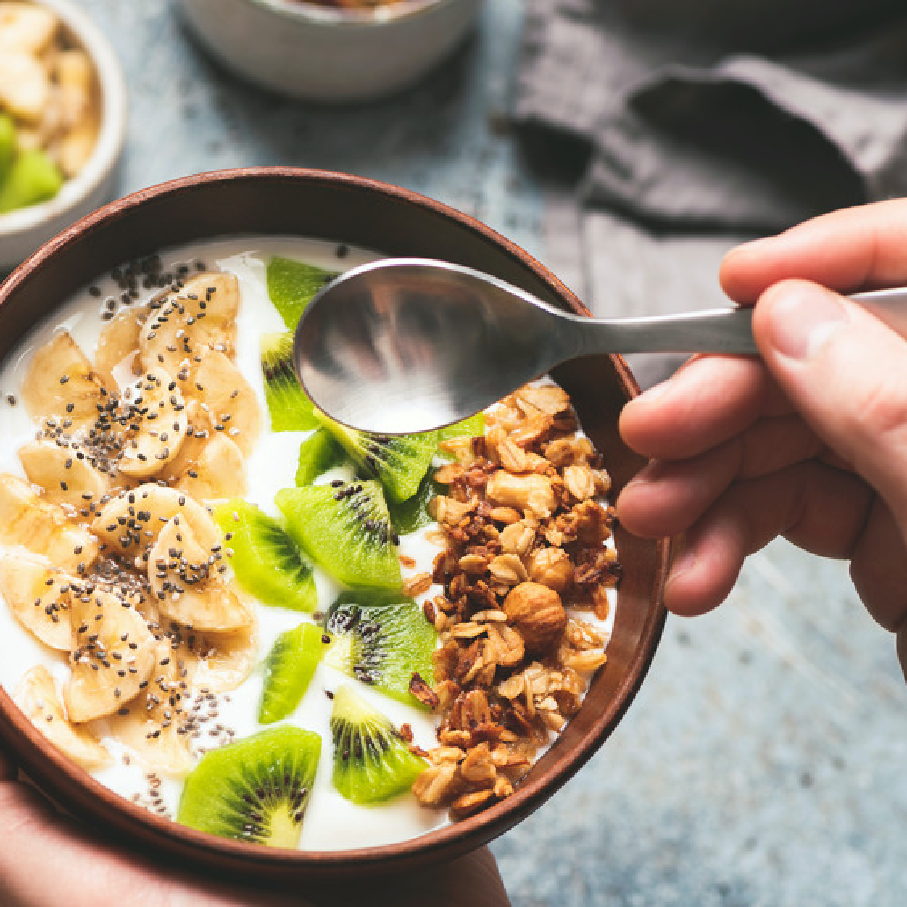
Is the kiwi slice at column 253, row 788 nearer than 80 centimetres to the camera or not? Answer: Yes
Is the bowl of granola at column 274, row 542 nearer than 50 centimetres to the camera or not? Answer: Yes
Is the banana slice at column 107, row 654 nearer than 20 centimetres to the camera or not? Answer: No
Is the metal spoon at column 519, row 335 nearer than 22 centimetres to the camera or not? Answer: No
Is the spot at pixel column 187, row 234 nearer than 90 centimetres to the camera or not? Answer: Yes
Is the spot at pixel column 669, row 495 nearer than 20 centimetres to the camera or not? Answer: No
